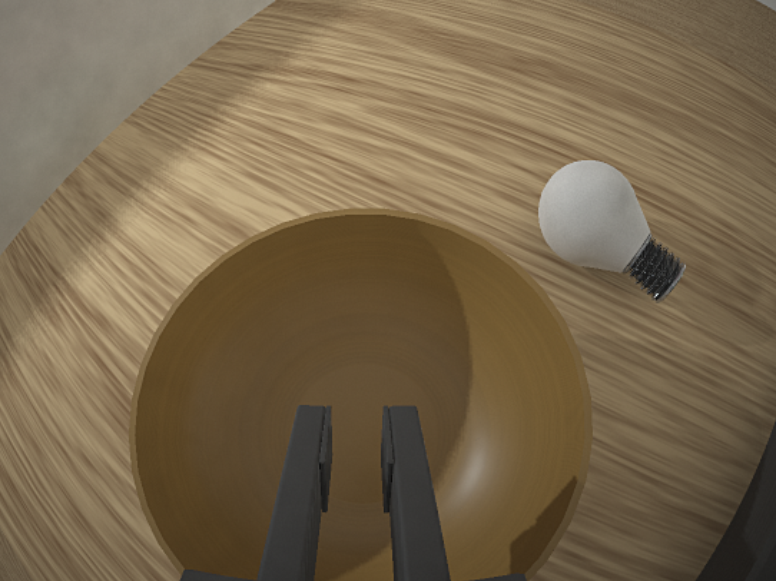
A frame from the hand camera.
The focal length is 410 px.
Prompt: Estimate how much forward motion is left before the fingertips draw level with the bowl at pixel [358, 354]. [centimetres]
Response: approximately 8.2 cm

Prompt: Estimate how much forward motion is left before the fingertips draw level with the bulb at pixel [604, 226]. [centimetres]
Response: approximately 6.9 cm

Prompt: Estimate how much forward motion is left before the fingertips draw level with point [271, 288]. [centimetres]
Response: approximately 7.9 cm

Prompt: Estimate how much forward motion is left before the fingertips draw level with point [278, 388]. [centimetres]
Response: approximately 7.2 cm

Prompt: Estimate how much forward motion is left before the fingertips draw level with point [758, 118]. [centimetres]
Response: approximately 17.3 cm

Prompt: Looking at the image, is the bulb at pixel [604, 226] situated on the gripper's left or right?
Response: right

